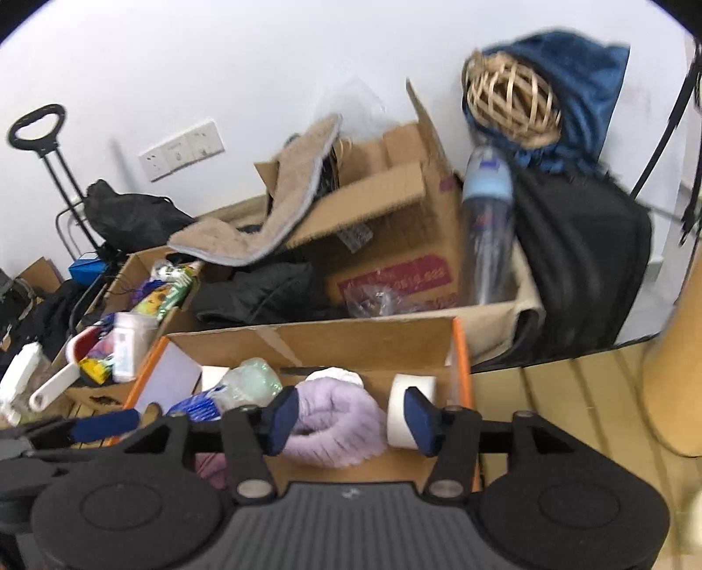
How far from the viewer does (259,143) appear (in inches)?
26.65

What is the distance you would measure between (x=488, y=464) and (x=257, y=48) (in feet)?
2.688

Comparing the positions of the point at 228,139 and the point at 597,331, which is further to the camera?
the point at 228,139

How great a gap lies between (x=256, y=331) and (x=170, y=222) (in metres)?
0.481

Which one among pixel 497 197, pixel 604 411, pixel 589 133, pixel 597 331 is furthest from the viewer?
pixel 589 133

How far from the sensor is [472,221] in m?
0.374

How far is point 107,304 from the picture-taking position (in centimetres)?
45.8

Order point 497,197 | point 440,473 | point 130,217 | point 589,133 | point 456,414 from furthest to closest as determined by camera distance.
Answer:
point 130,217
point 589,133
point 497,197
point 456,414
point 440,473

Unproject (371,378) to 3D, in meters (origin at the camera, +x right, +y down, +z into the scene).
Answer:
(0.019, 0.061, 0.318)

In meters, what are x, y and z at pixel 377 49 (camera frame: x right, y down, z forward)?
(0.052, -0.560, 0.512)

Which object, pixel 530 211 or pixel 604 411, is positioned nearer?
pixel 604 411

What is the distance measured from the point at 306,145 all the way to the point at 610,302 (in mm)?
578

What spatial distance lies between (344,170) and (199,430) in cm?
57.7

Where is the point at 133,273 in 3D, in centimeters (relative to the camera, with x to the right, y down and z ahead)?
(-42.1, -8.4, 52.4)

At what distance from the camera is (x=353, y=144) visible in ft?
1.912

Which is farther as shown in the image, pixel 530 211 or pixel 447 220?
pixel 447 220

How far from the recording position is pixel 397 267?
42.0cm

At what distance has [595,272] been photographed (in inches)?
9.63

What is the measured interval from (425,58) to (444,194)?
1.373 ft

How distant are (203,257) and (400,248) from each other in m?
0.261

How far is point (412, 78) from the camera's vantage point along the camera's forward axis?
55.4 centimetres

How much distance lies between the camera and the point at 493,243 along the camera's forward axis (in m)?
0.360

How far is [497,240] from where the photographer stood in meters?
0.358
